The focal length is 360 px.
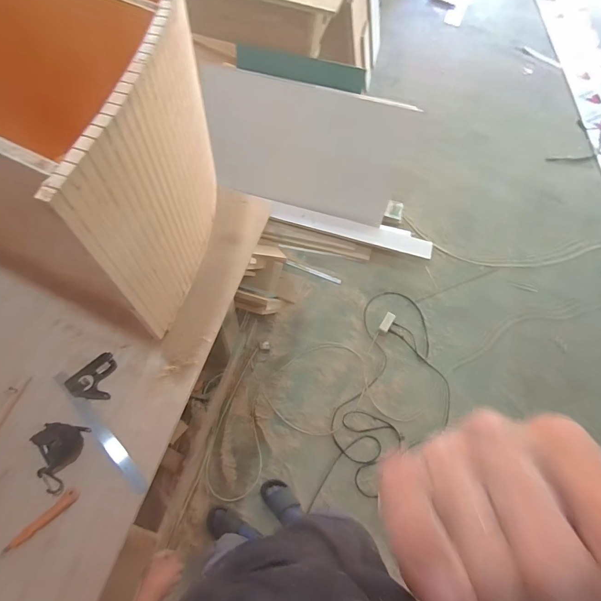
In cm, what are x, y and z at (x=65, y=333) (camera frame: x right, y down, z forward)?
(-51.8, 7.5, 75.9)

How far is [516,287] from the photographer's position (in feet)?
6.024

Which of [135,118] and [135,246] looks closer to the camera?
[135,118]

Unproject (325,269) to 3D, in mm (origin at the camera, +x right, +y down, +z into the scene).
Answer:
(118, -147, 1807)

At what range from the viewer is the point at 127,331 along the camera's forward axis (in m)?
0.772

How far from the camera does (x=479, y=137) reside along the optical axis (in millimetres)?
2439

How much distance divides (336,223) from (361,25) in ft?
3.689

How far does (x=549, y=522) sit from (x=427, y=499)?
3.5cm

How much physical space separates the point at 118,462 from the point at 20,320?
15.56 inches

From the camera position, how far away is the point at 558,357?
174.8cm

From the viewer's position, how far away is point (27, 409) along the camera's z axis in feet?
2.228

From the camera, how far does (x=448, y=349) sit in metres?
1.657

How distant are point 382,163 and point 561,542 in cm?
192.7

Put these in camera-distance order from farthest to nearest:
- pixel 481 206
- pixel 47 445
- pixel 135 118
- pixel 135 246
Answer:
pixel 481 206
pixel 47 445
pixel 135 246
pixel 135 118

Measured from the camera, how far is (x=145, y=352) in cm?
76.1

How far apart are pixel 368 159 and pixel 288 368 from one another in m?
1.108

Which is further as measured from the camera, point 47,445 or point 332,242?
point 332,242

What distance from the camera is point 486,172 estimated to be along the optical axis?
233.1 cm

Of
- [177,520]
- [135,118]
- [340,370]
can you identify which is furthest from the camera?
[340,370]

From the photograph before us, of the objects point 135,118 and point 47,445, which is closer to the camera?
point 135,118

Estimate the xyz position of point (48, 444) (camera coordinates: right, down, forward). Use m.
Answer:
(-0.472, 0.270, 0.629)

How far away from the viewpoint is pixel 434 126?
7.860 feet

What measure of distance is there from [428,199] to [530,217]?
559 millimetres
